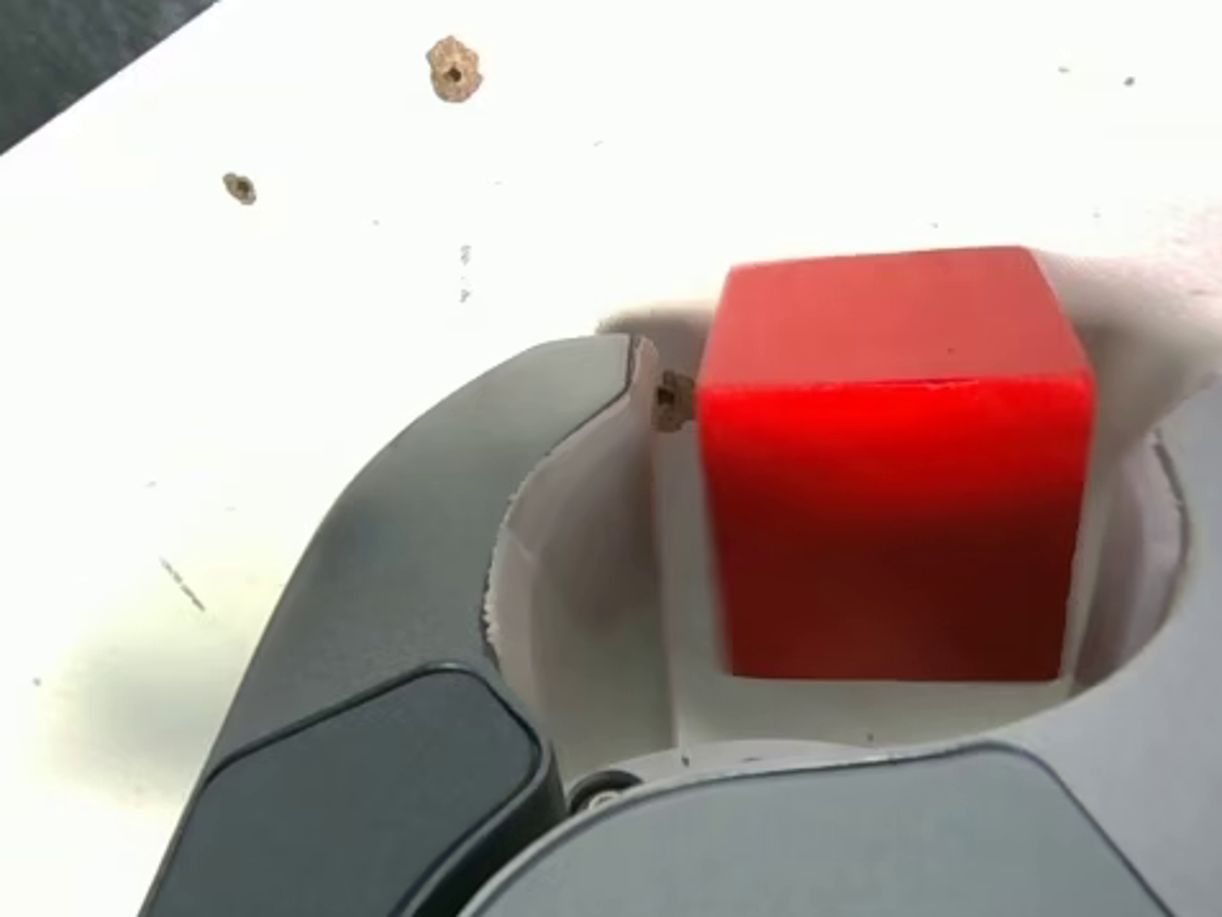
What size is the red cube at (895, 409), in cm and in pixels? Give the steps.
True size ≈ 5.3 cm
Edges: (895, 254), (895, 680)
Size in pixels = 680 - 254 = 426 px
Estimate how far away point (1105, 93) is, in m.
0.119
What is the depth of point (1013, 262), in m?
0.124
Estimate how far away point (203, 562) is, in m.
0.185
